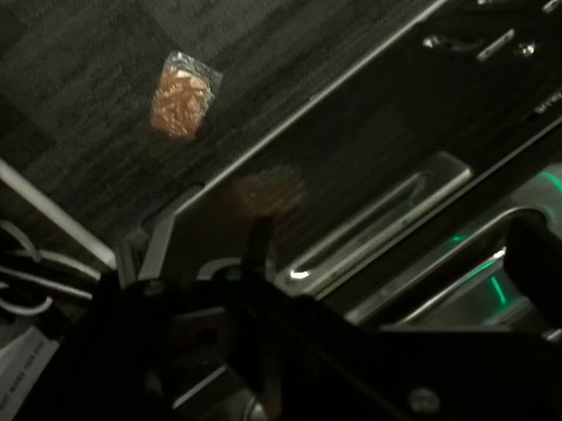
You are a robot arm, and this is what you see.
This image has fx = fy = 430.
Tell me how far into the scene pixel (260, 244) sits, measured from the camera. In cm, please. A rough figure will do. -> 13 cm
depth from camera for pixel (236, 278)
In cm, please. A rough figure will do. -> 11 cm
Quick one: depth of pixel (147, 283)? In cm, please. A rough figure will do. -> 11 cm
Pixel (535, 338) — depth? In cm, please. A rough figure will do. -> 9 cm
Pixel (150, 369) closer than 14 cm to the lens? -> yes
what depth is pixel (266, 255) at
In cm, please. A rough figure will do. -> 13 cm
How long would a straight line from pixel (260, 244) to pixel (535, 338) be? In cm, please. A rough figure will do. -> 8 cm
